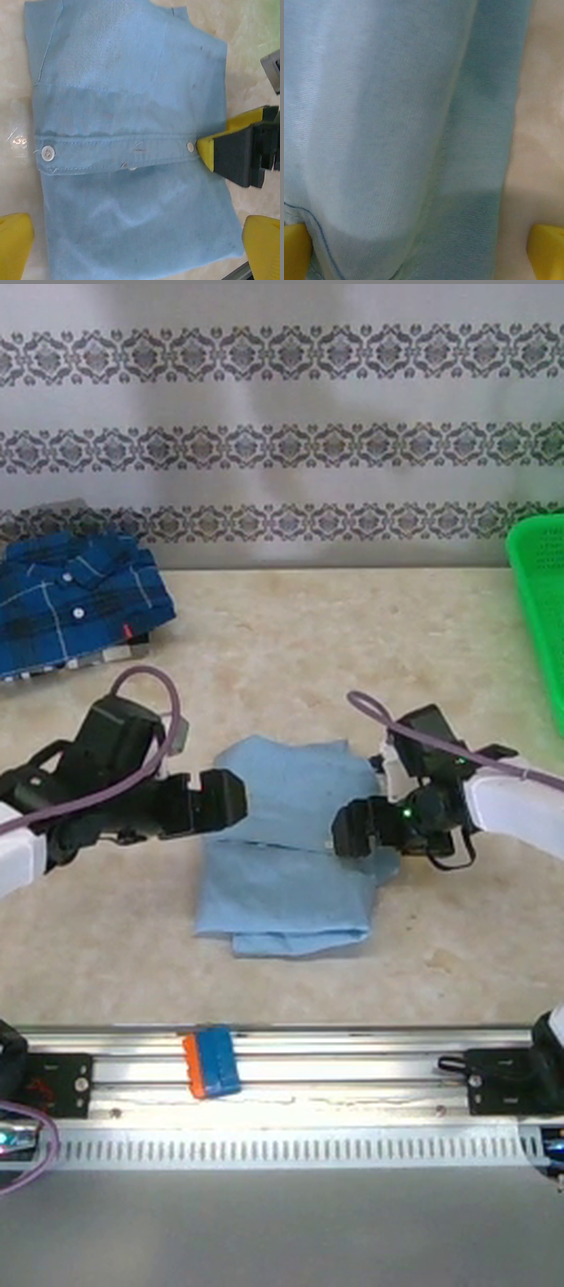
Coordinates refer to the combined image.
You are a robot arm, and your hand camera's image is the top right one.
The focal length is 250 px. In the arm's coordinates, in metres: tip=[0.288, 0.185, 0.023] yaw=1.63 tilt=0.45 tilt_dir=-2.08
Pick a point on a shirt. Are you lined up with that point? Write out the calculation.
Shirt: at (374, 113)
Spot straight below the gripper: (420, 236)
Gap right in the picture ~ -0.007 m
Gap up in the picture ~ 0.047 m
Picture right, in the arm's axes = (cos(yaw), sin(yaw)) = (cos(1.63), sin(1.63)) = (-0.059, 0.998)
Picture up, in the arm's axes = (-sin(yaw), cos(yaw)) = (-0.998, -0.059)
Move = gap right * picture right + gap up * picture up = -0.007 * (-0.059, 0.998) + 0.047 * (-0.998, -0.059) = (-0.046, -0.010) m
Target = tip + move = (0.288, 0.185) + (-0.046, -0.010) = (0.242, 0.175) m
Distance to move = sqrt((-0.046)**2 + (-0.010)**2) = 0.047 m
Lined up (within 0.02 m)? 0.047 >= 0.02, so no
